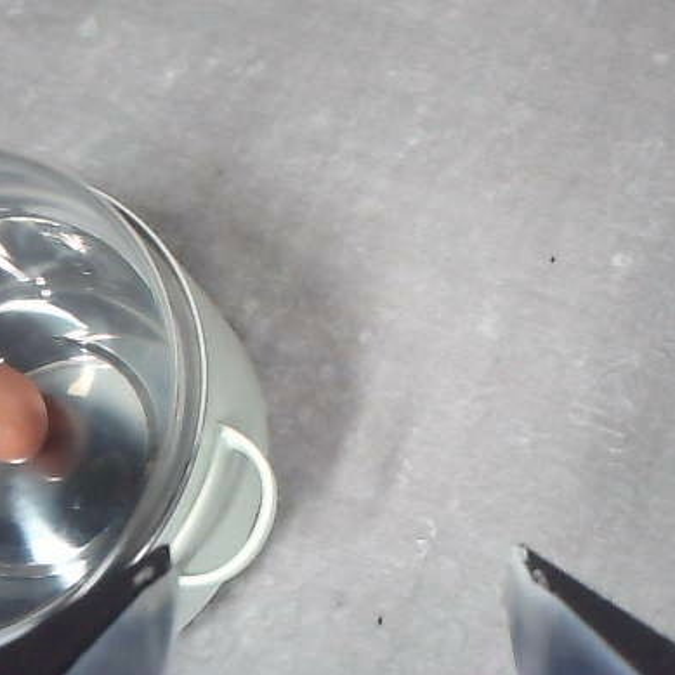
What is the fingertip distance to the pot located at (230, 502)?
217 mm.
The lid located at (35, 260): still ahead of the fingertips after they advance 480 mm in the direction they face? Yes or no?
No.
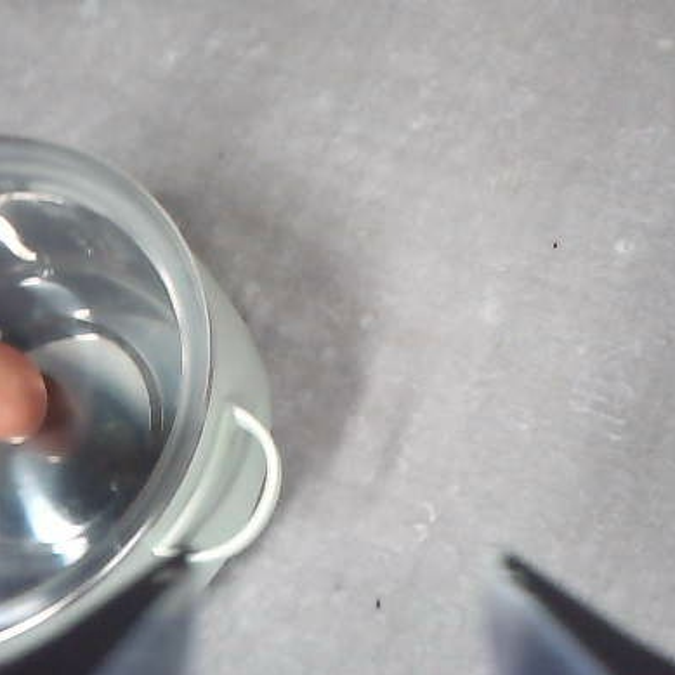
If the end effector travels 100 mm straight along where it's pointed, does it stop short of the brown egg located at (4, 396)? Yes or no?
Yes.
